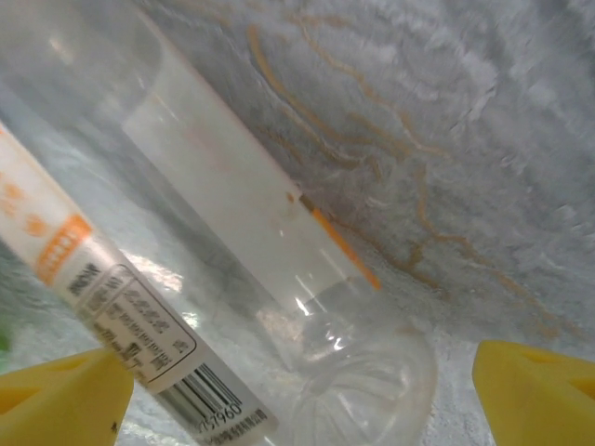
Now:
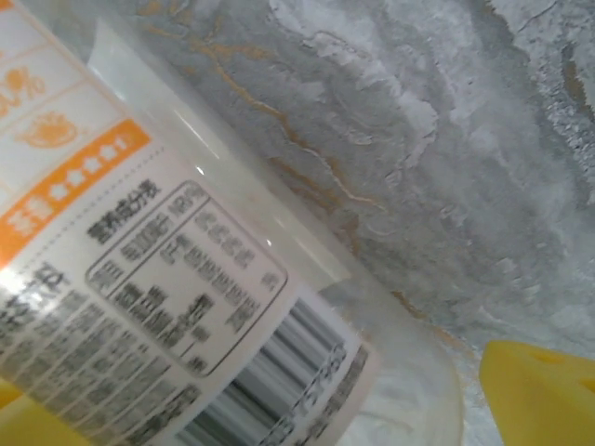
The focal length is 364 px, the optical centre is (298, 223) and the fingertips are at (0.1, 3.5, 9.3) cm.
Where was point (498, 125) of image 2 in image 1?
[555, 80]
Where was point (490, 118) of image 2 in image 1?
[547, 74]
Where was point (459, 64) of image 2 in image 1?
[517, 26]
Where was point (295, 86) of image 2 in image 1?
[371, 50]
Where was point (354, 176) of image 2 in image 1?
[422, 128]
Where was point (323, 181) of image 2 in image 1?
[395, 133]
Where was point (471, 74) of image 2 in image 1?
[529, 34]
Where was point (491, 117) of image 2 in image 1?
[548, 73]
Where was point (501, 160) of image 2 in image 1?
[558, 111]
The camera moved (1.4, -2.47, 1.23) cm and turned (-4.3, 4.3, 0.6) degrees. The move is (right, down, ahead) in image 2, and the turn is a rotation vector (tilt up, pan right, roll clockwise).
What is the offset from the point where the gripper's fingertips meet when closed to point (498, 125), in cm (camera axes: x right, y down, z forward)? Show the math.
In image 1: (555, 80)
Lens distortion: small
Corrected for the turn = (555, 80) rotated by (4.3, -4.3, -0.6) degrees = (522, 53)
Disparity in y = 53 - 125 = -72 px
Pixels from centre = 53 - 223 = -170 px
Depth = (focal length × move down - pixels from centre × move ahead) / disparity = (364 × (-2.47) - (-170) × 1.23) / (-72) = (-899.08 - (-209.1)) / (-72) = -689.98 / (-72) = 9.6 cm
Right of the camera = (x - centre x) × depth / focal length = (498 - 298) × 9.6 / 364 = 5.3 cm
Down from the camera = (y - centre y) × depth / focal length = (125 - 223) × 9.6 / 364 = -2.6 cm
Offset = (right, down, depth) - fingertips = (5.3, -2.6, 9.6) - (0.1, 3.5, 9.3) = (5.2, -6.1, 0.3) cm
Would the fingertips close on that exact spot? no
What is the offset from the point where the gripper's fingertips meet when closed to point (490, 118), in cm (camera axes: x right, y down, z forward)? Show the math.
In image 1: (547, 74)
Lens distortion: small
Corrected for the turn = (547, 74) rotated by (4.3, -4.3, -0.6) degrees = (515, 47)
Disparity in y = 47 - 118 = -71 px
Pixels from centre = 47 - 223 = -176 px
Depth = (focal length × move down - pixels from centre × move ahead) / disparity = (364 × (-2.47) - (-176) × 1.23) / (-71) = (-899.08 - (-216.48)) / (-71) = -682.6 / (-71) = 9.6 cm
Right of the camera = (x - centre x) × depth / focal length = (490 - 298) × 9.6 / 364 = 5.1 cm
Down from the camera = (y - centre y) × depth / focal length = (118 - 223) × 9.6 / 364 = -2.8 cm
Offset = (right, down, depth) - fingertips = (5.1, -2.8, 9.6) - (0.1, 3.5, 9.3) = (5.0, -6.3, 0.3) cm
Would the fingertips close on that exact spot? no
